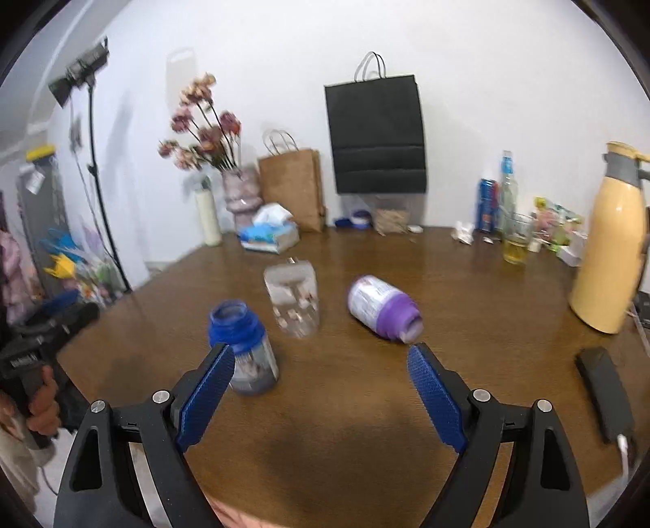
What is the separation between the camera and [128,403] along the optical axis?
224 mm

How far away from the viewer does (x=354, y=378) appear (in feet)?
0.86

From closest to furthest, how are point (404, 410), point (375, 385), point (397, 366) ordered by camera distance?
point (404, 410)
point (375, 385)
point (397, 366)

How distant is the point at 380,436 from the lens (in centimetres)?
19.3

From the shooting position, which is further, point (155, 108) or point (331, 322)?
point (155, 108)

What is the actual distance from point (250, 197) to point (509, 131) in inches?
34.22

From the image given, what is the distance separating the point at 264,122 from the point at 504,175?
0.79m

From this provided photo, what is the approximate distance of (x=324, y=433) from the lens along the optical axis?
20.4 centimetres

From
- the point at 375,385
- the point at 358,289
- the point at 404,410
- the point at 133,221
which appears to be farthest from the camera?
the point at 133,221

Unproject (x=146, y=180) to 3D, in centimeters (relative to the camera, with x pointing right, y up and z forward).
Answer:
(-88.1, 47.9, 96.8)

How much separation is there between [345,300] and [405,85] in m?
0.54

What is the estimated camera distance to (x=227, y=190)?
0.75 metres

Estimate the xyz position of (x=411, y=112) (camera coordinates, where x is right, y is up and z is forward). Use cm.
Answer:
(22.1, 40.0, 48.8)

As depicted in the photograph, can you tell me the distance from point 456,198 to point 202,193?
805mm

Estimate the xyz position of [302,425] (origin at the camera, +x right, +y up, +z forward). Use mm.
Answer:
(-18, -148, 213)

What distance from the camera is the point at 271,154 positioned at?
2.529 ft

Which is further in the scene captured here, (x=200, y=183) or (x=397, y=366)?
(x=200, y=183)

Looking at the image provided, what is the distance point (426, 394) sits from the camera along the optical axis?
3.36 inches

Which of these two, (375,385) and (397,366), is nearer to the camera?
(375,385)

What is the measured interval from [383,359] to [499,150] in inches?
28.60

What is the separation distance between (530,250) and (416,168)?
0.39m

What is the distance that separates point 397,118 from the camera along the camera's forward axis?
51.0 centimetres

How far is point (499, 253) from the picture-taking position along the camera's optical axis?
506 mm
